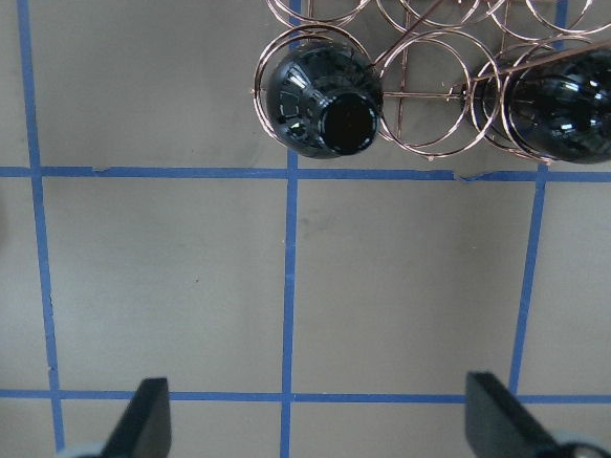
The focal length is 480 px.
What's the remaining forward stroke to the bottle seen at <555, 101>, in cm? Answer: 14.1
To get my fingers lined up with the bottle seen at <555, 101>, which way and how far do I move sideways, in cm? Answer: right by 15.5
